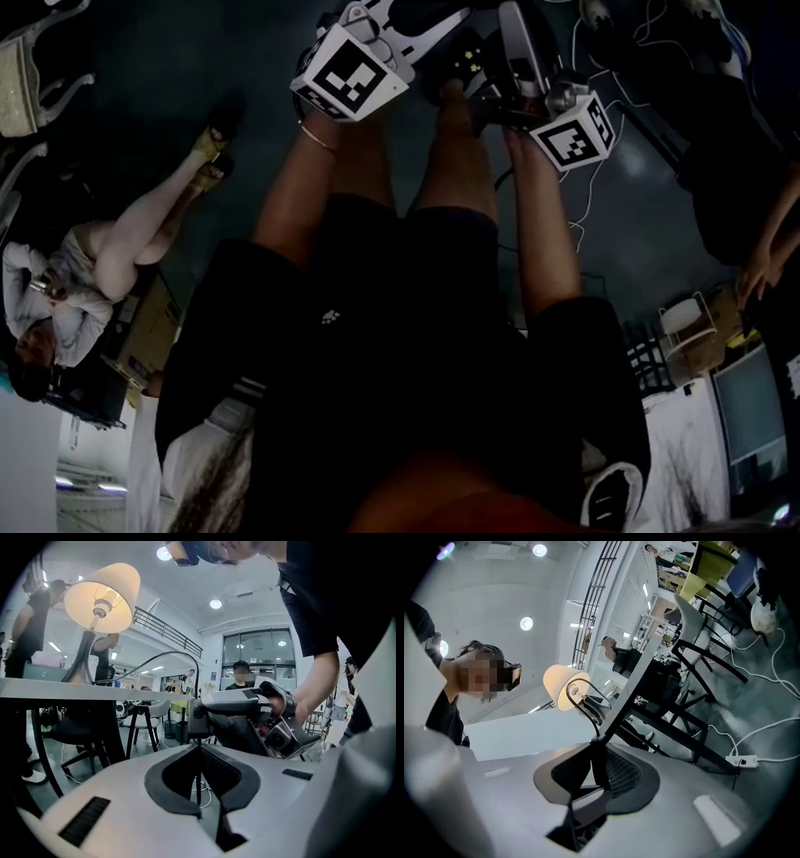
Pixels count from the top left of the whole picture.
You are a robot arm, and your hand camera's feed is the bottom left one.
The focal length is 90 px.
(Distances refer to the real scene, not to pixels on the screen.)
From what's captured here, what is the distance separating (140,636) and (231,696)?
3.573m

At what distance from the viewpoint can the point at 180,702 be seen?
4.271ft

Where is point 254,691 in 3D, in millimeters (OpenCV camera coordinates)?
(88, -13, 133)

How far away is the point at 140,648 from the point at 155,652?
58.8 centimetres

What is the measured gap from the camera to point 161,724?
2.069 m

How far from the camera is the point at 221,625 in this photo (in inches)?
162.45

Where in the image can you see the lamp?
(102,597)

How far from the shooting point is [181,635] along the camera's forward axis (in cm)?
388.5

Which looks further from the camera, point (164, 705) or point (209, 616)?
point (209, 616)

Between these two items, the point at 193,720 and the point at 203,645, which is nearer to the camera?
the point at 193,720

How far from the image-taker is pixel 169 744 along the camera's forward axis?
125.4 centimetres

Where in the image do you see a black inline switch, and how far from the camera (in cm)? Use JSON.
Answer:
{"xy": [198, 715], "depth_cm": 11.5}

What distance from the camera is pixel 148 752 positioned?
0.997m

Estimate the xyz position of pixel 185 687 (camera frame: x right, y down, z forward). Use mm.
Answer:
(-240, -212, 1729)

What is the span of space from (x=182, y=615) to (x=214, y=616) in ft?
5.556

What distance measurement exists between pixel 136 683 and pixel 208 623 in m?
4.914

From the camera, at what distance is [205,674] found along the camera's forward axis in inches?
195.67

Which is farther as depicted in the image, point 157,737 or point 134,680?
point 134,680

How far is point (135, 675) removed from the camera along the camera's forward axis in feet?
9.257

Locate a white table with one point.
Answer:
(56,690)
